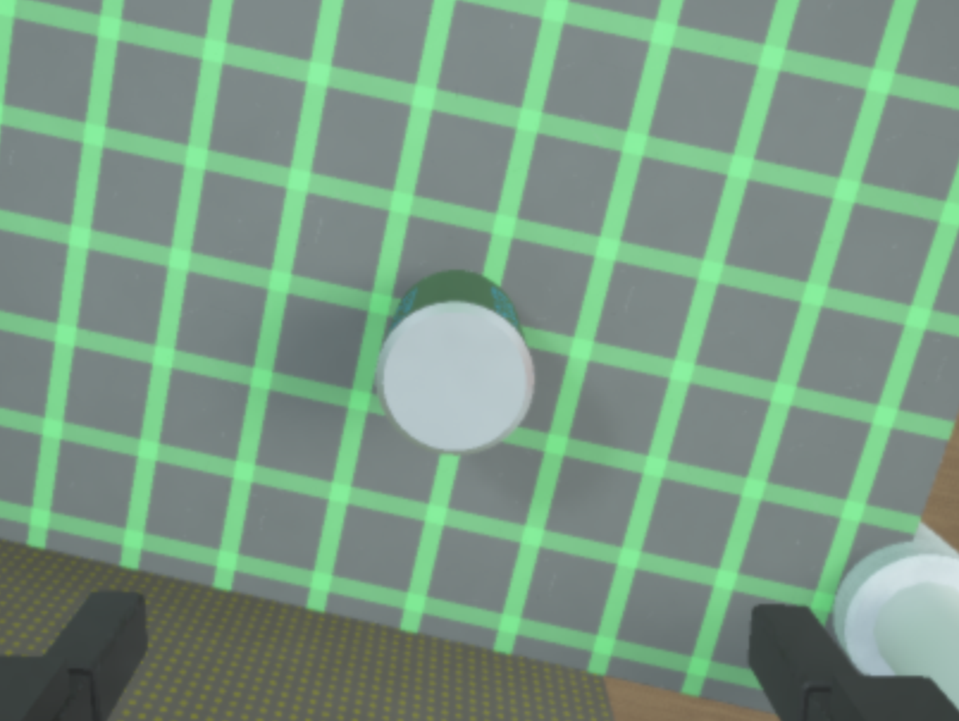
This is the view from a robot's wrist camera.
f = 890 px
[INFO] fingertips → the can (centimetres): 25.8
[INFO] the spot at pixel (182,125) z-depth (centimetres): 50.5
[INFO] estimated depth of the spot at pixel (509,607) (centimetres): 55.0
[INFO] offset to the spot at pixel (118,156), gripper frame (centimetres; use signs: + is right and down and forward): -18.9, -6.9, 37.1
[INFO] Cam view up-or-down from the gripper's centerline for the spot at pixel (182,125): up
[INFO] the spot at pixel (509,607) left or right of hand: right
